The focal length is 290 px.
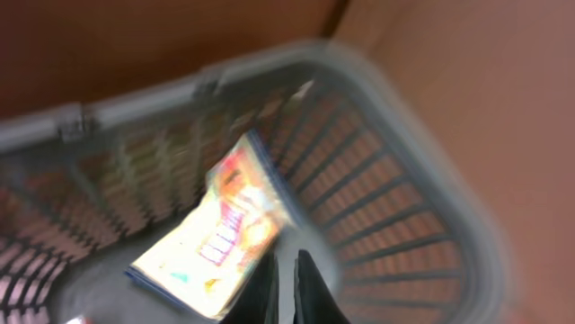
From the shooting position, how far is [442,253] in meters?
0.289

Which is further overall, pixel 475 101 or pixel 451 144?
pixel 451 144

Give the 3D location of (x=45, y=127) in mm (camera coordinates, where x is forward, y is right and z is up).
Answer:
(171, -144, 21)

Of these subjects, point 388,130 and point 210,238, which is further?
point 210,238

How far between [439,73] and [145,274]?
49.9cm

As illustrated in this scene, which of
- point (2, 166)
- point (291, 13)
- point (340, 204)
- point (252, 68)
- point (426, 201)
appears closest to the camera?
point (2, 166)

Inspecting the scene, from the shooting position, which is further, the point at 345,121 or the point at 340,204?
the point at 340,204

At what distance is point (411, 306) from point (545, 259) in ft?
1.203

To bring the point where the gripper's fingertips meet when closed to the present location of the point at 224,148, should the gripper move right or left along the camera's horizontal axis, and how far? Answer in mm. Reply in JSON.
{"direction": "left", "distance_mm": 72}

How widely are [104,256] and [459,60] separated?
0.552 m

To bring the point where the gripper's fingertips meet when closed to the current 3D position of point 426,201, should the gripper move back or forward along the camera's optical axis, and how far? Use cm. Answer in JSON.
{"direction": "forward", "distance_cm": 18.9}

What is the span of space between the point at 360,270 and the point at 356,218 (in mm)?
79

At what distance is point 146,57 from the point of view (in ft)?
0.917

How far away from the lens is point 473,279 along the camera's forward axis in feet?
0.808

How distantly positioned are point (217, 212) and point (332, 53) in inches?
9.84

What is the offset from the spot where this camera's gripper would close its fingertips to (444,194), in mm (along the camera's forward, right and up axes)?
(168, 142, 4)

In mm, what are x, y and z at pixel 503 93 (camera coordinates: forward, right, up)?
(396, 295, 95)

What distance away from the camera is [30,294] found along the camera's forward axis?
0.992 ft

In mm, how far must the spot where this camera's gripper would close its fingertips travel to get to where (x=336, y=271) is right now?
384

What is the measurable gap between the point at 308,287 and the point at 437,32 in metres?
0.452

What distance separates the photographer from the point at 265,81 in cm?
26.3

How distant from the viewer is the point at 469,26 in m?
0.380

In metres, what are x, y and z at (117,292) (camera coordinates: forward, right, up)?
(0.366, -0.217, -0.164)

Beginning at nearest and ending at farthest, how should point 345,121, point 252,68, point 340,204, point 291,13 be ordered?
point 252,68 < point 345,121 < point 291,13 < point 340,204

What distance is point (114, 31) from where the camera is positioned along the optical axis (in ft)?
0.790

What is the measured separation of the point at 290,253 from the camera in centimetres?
44.2

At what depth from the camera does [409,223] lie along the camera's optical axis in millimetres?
314
